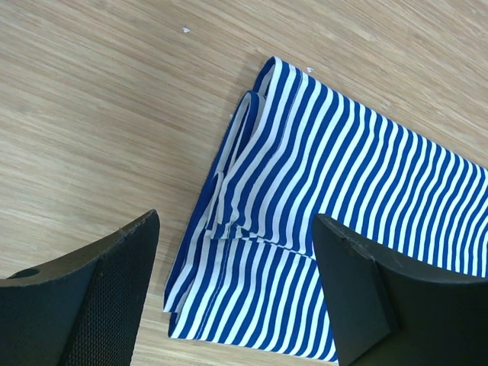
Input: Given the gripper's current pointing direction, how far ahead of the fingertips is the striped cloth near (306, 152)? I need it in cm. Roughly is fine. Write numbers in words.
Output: six centimetres
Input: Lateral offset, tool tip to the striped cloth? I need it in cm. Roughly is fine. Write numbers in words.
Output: right: four centimetres
